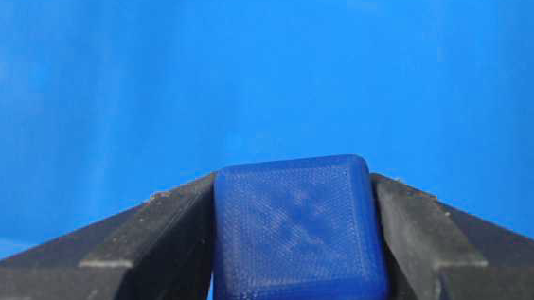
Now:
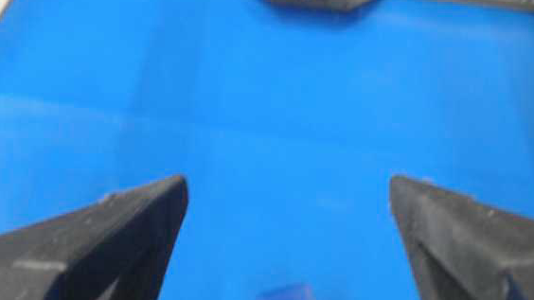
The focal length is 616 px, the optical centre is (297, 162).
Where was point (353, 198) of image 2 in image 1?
[407, 8]
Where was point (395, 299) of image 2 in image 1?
[440, 123]
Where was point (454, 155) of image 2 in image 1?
out of view
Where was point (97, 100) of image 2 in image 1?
out of view
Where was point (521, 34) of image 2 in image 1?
out of view
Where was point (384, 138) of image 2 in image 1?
out of view
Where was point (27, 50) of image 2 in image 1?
out of view
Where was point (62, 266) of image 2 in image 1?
on the gripper
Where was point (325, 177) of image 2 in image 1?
out of view
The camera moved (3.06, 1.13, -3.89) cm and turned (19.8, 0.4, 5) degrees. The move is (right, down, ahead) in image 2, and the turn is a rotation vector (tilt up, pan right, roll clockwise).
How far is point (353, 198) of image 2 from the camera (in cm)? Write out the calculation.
Match in image 1: (407, 8)
Lens distortion: small
Without the rotation = (407, 8) rotated by (-19.8, -0.4, -5) degrees = (395, 215)
Disparity in x = 395 - 353 = 42 px
Pixels from centre = 395 - 297 = 98 px
Depth = (focal length * move right - pixels from centre * move ahead) / disparity = (616 * 3.06 - 98 * (-3.89)) / 42 = (1884.96 - (-381.22)) / 42 = 2266.18 / 42 = 54.0 cm
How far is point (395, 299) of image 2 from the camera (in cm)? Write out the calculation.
Match in image 1: (440, 123)
Lens distortion: small
Without the rotation = (440, 123) rotated by (-19.8, -0.4, -5) degrees = (446, 327)
Disparity in x = 446 - 395 = 51 px
Pixels from centre = 446 - 297 = 149 px
Depth = (focal length * move right - pixels from centre * move ahead) / disparity = (616 * 3.06 - 149 * (-3.89)) / 51 = (1884.96 - (-579.61)) / 51 = 2464.57 / 51 = 48.3 cm
